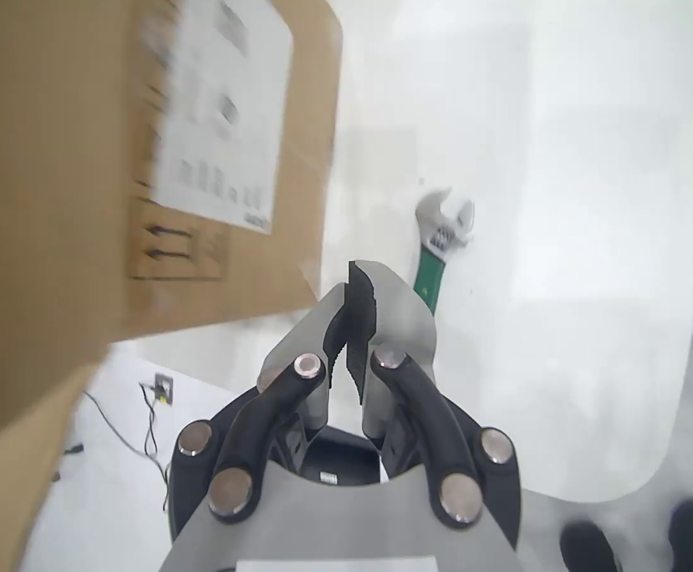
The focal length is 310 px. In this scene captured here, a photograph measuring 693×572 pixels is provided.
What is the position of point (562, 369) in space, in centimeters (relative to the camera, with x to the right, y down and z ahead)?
(13.5, 5.3, 18.2)

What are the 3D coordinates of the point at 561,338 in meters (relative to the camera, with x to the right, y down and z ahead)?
(0.133, 0.033, 0.182)

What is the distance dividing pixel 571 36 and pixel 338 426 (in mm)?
324

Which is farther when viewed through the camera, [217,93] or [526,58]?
[526,58]

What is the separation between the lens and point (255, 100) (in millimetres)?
171

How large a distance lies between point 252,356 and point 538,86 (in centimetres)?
31.0

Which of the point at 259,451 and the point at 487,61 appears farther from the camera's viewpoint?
the point at 487,61

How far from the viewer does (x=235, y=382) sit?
30.1 centimetres

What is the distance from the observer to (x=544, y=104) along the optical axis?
7.27 inches

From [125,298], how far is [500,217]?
210mm

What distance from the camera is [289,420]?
0.080 meters

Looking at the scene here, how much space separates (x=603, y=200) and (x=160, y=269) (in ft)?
0.791

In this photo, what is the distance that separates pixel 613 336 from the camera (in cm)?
17.0

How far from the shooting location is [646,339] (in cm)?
16.3

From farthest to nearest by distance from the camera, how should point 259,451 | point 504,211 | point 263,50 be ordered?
point 504,211 > point 263,50 > point 259,451

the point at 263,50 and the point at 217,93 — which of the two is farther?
the point at 263,50

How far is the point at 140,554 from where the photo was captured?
1.298 metres

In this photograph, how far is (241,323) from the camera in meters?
0.297

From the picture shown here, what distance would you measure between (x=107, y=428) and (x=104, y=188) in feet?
5.836

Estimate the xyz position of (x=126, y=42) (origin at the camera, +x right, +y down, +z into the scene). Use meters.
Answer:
(-0.082, -0.091, 0.109)

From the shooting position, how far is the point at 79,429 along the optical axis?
1486 mm

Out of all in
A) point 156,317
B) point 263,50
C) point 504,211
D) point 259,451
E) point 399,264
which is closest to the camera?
point 259,451

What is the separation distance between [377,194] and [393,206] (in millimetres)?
17
